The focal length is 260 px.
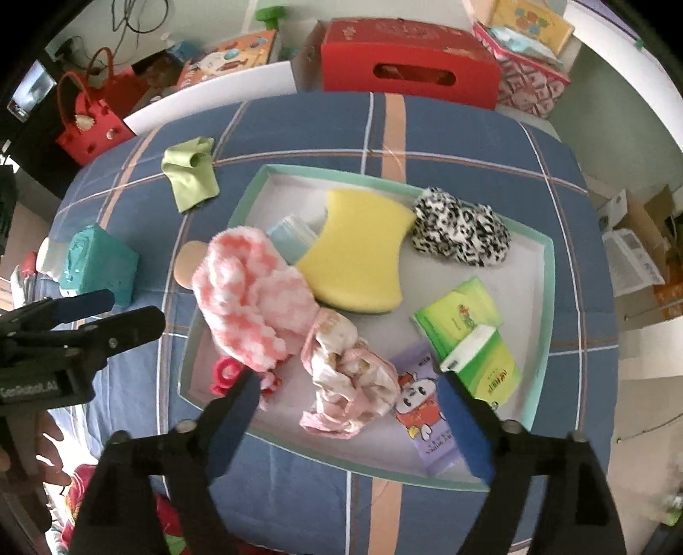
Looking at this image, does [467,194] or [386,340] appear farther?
[467,194]

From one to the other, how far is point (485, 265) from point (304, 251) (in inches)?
6.19

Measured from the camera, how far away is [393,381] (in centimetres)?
17.0

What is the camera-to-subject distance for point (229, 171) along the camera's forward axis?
0.874 feet

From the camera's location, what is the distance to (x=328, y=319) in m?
0.179

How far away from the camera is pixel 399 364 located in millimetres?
188

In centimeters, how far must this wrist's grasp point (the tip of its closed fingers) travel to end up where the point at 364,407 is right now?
5.1

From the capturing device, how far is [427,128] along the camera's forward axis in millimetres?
266

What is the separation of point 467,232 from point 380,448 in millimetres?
183

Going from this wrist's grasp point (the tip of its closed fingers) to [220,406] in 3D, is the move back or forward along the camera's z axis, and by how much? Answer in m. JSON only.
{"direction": "back", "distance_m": 0.050}

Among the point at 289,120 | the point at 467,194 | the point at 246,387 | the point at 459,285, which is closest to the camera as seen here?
the point at 246,387

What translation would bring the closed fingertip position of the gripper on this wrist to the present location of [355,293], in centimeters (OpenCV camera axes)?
(0.5, -4.2, 4.5)

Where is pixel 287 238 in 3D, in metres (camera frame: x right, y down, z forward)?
(-0.049, -0.053, 0.211)

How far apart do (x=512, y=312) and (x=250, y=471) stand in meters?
0.278

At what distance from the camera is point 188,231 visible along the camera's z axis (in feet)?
0.821

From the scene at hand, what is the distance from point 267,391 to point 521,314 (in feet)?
0.755

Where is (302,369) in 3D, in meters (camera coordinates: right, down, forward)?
(-0.036, 0.056, 0.208)

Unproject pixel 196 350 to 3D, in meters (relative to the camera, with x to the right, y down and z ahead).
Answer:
(-0.133, 0.043, 0.204)

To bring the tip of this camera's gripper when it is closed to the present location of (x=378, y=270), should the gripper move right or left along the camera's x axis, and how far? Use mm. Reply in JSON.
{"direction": "right", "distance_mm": 22}

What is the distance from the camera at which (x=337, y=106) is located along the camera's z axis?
28.7 centimetres

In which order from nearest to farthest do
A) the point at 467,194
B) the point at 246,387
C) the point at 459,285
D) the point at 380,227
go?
the point at 246,387 < the point at 380,227 < the point at 459,285 < the point at 467,194

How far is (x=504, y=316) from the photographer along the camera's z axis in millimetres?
204

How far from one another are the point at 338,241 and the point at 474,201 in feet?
0.517

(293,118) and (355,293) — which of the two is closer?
(355,293)

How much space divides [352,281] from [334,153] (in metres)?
0.174

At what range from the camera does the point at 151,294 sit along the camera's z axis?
0.237m

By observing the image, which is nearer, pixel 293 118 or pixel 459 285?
pixel 459 285
